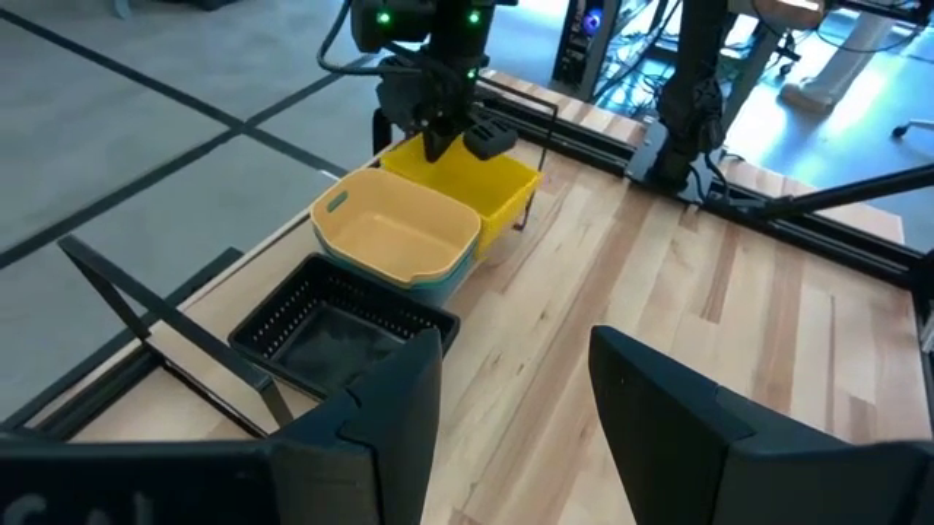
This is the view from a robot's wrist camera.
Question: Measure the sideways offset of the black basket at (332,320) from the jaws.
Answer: left 5.9 in

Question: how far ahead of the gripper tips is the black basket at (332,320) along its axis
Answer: 12.9 in

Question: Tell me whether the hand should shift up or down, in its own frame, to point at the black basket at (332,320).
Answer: down

